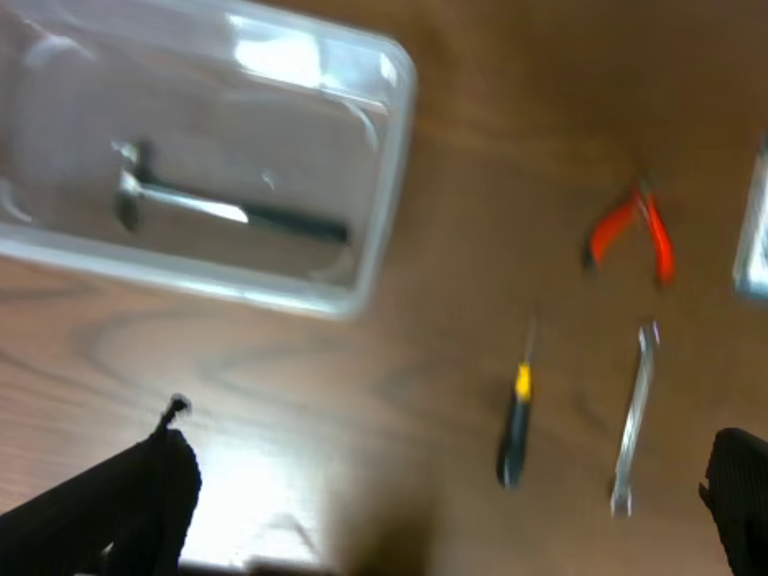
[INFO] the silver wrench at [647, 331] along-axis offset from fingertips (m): 0.342
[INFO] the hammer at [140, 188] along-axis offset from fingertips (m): 0.340
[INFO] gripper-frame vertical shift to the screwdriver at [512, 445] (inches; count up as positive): -9.6
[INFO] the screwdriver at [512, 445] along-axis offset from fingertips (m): 0.281
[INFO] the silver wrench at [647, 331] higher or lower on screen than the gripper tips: higher
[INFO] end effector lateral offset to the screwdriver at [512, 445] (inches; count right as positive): 2.1
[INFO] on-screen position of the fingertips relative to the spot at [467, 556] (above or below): above
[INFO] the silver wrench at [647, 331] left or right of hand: right
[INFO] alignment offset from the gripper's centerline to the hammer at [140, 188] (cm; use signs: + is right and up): [-24.7, -3.9]
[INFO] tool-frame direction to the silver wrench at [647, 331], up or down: down
